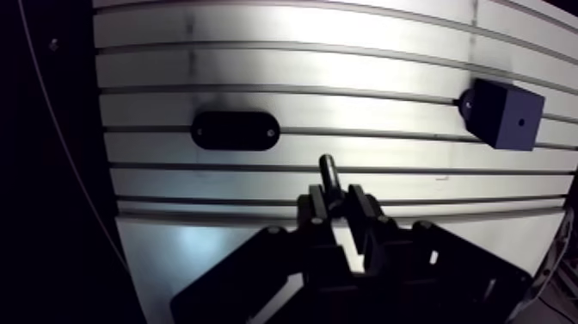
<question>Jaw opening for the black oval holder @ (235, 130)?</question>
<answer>Around 4.5 cm.</answer>
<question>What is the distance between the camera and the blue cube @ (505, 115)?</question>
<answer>Around 31.5 cm.</answer>
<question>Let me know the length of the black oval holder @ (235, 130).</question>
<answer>Around 10.5 cm.</answer>
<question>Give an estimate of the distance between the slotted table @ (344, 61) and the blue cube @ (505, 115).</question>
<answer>Around 20.3 cm.</answer>
